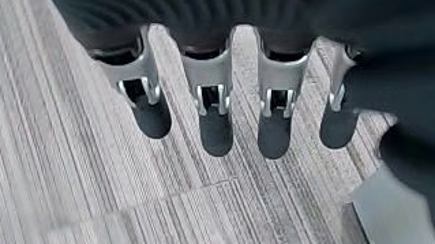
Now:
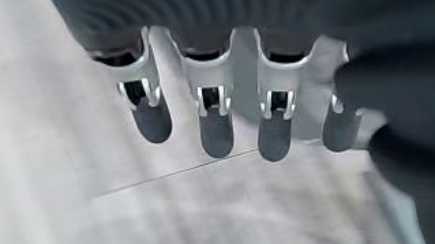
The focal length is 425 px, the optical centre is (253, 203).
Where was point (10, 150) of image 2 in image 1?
out of view
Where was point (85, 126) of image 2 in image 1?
[54, 156]
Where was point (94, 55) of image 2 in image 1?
on the gripper
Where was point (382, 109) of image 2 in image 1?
on the gripper
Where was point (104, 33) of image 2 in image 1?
on the gripper
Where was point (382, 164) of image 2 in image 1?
on the gripper
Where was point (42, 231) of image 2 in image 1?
out of view
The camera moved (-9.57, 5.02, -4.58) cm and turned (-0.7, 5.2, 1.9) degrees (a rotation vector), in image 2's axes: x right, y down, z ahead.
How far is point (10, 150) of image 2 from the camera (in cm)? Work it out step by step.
Same point in image 1: out of view, so can't triangulate
Depth by eye ≈ 59.2 cm
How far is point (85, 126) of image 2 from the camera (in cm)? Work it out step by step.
Same point in image 1: (54, 156)
Lens distortion: small
Corrected for the turn = (54, 156) rotated by (0.7, -5.2, -1.9) degrees = (3, 156)
Disparity in x = 3 − 85 = -82 px
Pixels from centre = 3 − 253 = -250 px
Depth = (focal length × move right − pixels from centre × move ahead) / disparity = (425 × (-9.57) − (-250) × (-4.58)) / (-82) = (-4067.25 − 1145) / (-82) = -5212.25 / (-82) = 63.6 cm
